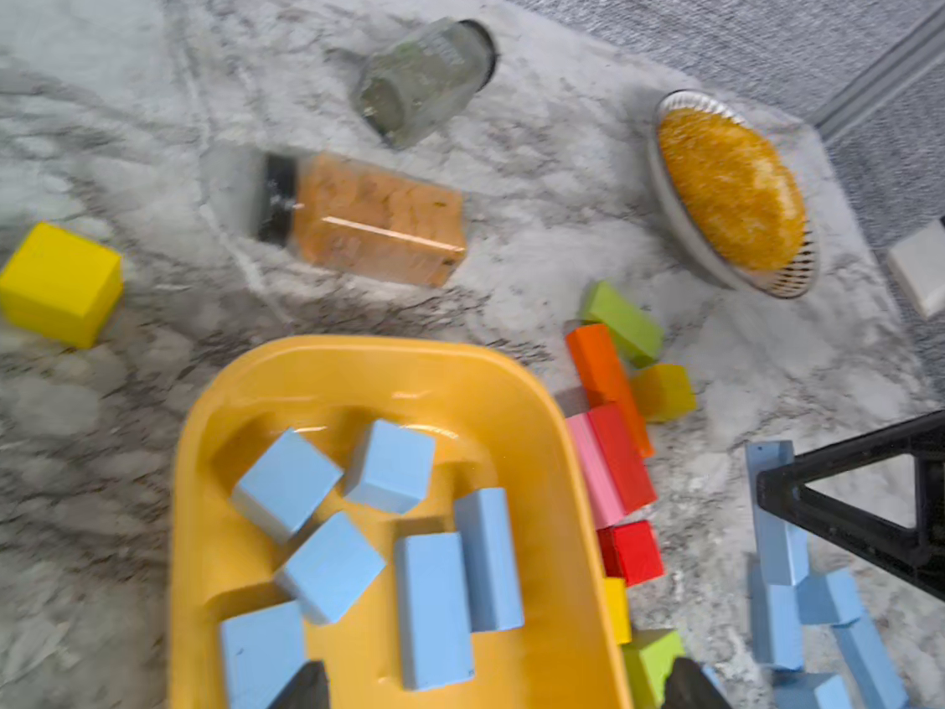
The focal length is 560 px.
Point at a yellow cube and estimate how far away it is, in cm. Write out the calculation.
Location: (61, 285)
Edge pixels: (39, 333), (79, 236)
Span in pixels = √((79 − 39)² + (333 − 236)²) = 105 px
True span ≈ 3.9 cm
Depth = focal length × true span / span in pixels = 560 × 3.9 / 105 = 20.8 cm
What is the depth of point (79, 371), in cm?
22.9
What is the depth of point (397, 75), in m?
0.327
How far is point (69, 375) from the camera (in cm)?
22.6
